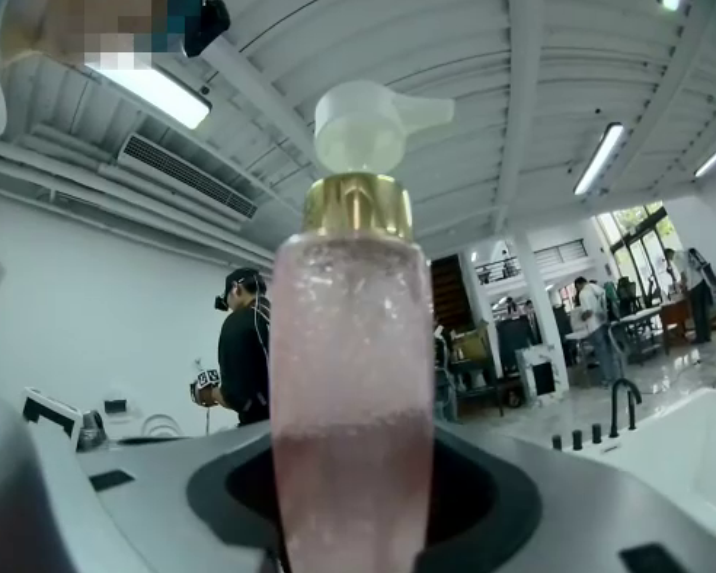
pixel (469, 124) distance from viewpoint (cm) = 163
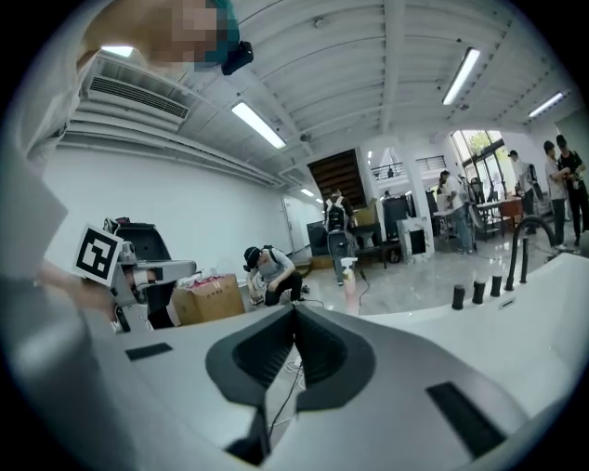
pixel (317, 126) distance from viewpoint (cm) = 206
